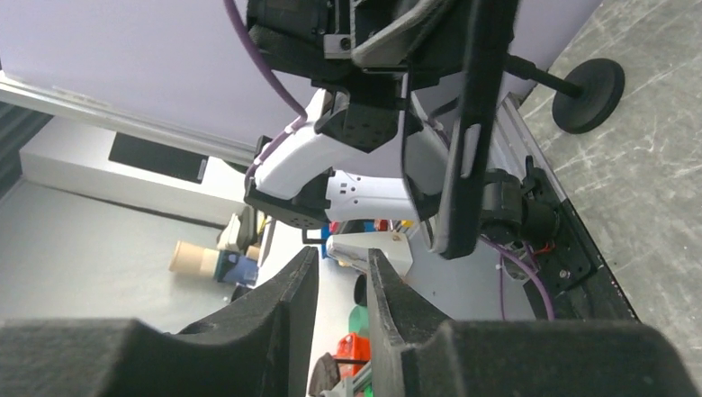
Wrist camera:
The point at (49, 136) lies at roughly 10 feet from the camera.
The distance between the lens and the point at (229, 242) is 10 feet.
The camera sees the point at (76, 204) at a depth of 10 feet.
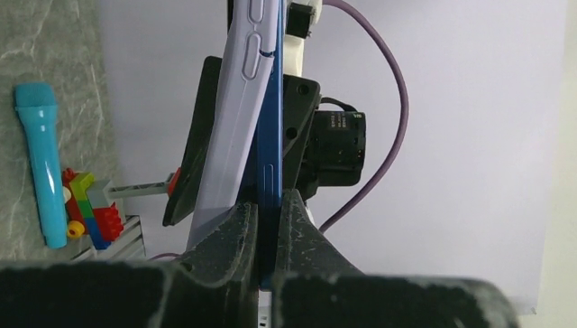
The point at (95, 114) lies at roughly 2 feet from the camera.
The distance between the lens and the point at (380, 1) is 2 feet.
